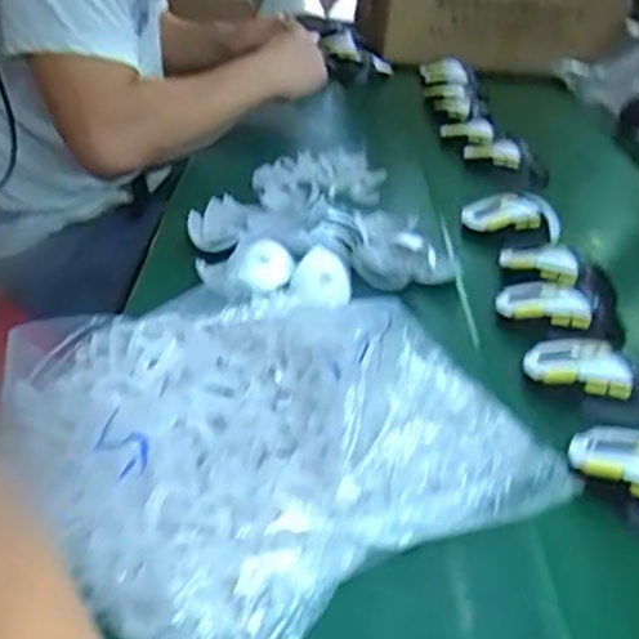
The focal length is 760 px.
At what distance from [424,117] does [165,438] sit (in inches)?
32.89

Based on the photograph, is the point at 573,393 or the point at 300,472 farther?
the point at 573,393

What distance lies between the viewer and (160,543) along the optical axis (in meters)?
0.406

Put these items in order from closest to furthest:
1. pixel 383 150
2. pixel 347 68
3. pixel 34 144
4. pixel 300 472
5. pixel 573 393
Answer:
pixel 300 472, pixel 573 393, pixel 34 144, pixel 383 150, pixel 347 68

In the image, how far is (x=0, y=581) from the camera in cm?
28.9

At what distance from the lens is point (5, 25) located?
0.826 meters

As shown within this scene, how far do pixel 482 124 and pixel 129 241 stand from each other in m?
0.522

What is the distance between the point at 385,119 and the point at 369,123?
0.092 feet

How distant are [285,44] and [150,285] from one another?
0.460 metres

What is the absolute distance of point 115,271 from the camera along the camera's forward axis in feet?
3.476

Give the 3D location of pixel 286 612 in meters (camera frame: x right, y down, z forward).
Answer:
(-0.017, 0.150, 0.387)

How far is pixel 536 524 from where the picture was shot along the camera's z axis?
46.4cm

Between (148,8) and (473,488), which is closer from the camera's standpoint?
(473,488)

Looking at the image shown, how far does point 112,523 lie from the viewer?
0.417m

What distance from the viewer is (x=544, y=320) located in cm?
66.0

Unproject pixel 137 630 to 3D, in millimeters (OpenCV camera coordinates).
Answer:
(-90, 154, 376)

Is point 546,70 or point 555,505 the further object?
point 546,70

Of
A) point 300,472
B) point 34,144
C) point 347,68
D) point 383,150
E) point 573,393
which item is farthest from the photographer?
point 347,68

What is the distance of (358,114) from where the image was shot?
124.9cm

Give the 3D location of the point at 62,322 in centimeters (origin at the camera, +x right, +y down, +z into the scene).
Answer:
(-18.8, 0.3, 56.1)

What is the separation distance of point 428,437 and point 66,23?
23.79 inches

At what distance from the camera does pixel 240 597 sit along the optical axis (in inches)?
15.07

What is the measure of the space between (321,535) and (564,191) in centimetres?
106.9
